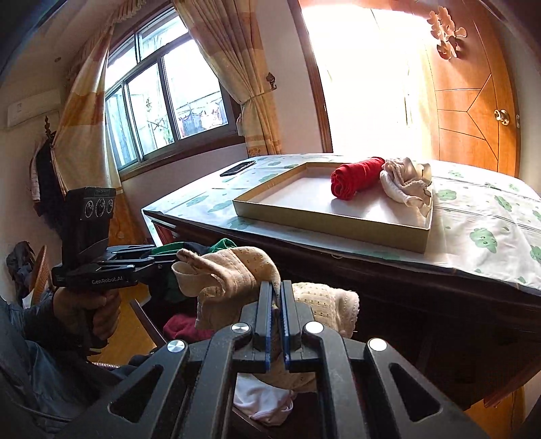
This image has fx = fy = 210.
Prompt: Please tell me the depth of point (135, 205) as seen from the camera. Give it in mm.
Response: 1808 millimeters.

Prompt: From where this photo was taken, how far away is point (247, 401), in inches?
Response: 7.3 inches.

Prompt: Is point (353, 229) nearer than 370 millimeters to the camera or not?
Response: Yes.

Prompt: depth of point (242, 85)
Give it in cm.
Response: 102.0 centimeters.

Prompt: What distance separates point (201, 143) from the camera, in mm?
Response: 1395 millimeters.

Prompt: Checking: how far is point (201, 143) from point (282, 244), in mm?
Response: 1435 millimeters.

